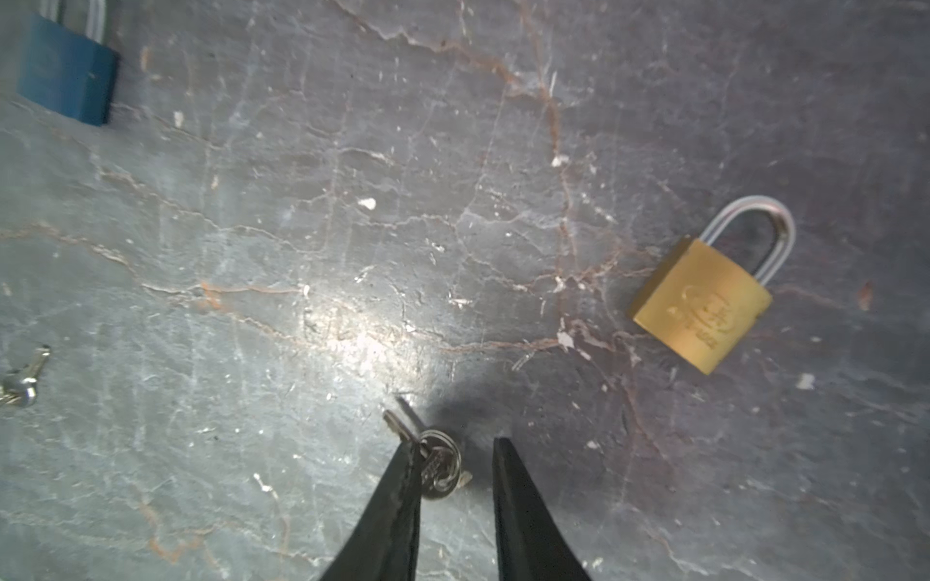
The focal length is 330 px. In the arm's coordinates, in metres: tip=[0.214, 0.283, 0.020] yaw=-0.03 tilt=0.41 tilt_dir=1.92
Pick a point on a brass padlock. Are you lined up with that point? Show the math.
Brass padlock: pixel (703, 303)
Spot straight below the gripper: (459, 440)
Gap right in the picture ~ 0.063 m
Gap up in the picture ~ 0.046 m
Picture right, in the arm's axes = (cos(yaw), sin(yaw)) = (cos(-0.03), sin(-0.03)) = (1.000, -0.030)
Picture up, in the arm's axes = (-sin(yaw), cos(yaw)) = (0.030, 1.000)
Move = gap right * picture right + gap up * picture up = 0.063 * (1.000, -0.030) + 0.046 * (0.030, 1.000) = (0.064, 0.044) m
Goal = tip + move = (0.214, 0.283) + (0.064, 0.044) = (0.278, 0.327) m
Length of the move = sqrt(0.064**2 + 0.044**2) = 0.078 m
Lined up (within 0.02 m)? 0.078 >= 0.02, so no
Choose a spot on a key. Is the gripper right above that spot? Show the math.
Key: pixel (441, 465)
Spot straight below the gripper: (459, 440)
Gap right in the picture ~ -0.007 m
Gap up in the picture ~ -0.008 m
Picture right, in the arm's axes = (cos(yaw), sin(yaw)) = (cos(-0.03), sin(-0.03)) = (1.000, -0.030)
Picture up, in the arm's axes = (-sin(yaw), cos(yaw)) = (0.030, 1.000)
Move = gap right * picture right + gap up * picture up = -0.007 * (1.000, -0.030) + (-0.008) * (0.030, 1.000) = (-0.007, -0.008) m
Goal = tip + move = (0.214, 0.283) + (-0.007, -0.008) = (0.207, 0.275) m
Length of the move = sqrt((-0.007)**2 + (-0.008)**2) = 0.011 m
Lined up (within 0.02 m)? 0.011 < 0.02, so yes
